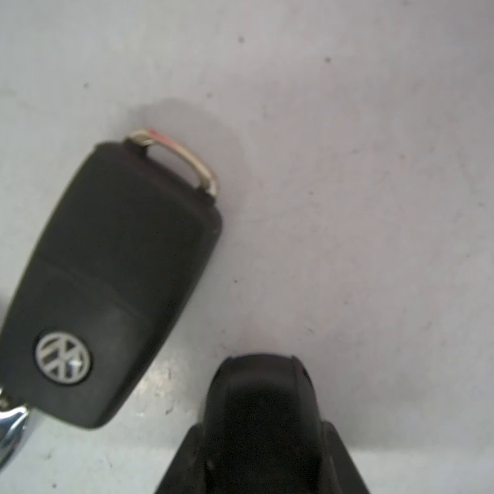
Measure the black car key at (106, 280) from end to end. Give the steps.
Actual size ≈ 6.8 cm
Edge pixels: (37, 407), (180, 145)
Apparent size = √((180 − 37)² + (407 − 145)²) = 298 px
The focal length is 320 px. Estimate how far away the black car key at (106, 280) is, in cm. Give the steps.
Distance = focal length × actual size / apparent size = 320 × 6.8 / 298 = 7.3 cm
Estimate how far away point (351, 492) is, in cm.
6.7
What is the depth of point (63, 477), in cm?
9.9
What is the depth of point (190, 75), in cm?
7.4
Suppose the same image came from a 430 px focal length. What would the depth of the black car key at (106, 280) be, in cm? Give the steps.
Distance = focal length × actual size / apparent size = 430 × 6.8 / 298 = 9.8 cm
